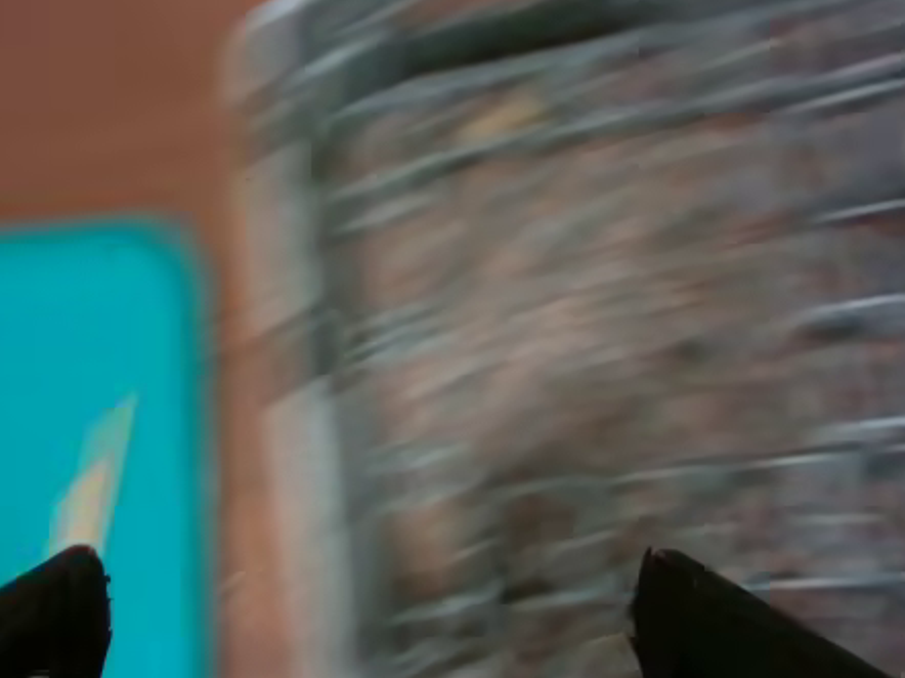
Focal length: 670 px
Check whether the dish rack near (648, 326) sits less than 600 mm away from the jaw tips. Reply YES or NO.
YES
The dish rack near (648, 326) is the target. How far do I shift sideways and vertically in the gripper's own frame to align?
right: 127 mm; down: 48 mm
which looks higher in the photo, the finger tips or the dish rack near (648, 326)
the dish rack near (648, 326)
